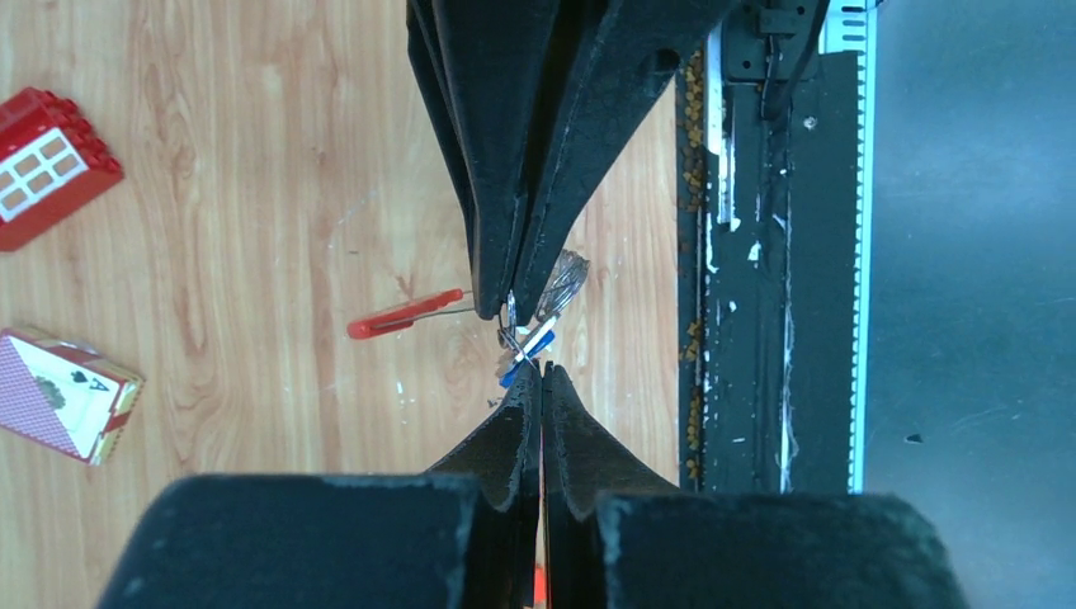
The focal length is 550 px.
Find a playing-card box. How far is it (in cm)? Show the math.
Pixel: (69, 393)
Opposite edges: (36, 440), (77, 346)
Size in the image = sqrt((77 - 36)^2 + (440 - 346)^2) = 103 px
Actual size ≈ 6.9 cm
Distance from the camera = focal length * actual size / size in the image = 550 * 6.9 / 103 = 36.8 cm
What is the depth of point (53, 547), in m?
0.405
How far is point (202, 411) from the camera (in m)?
0.404
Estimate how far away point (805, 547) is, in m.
0.032
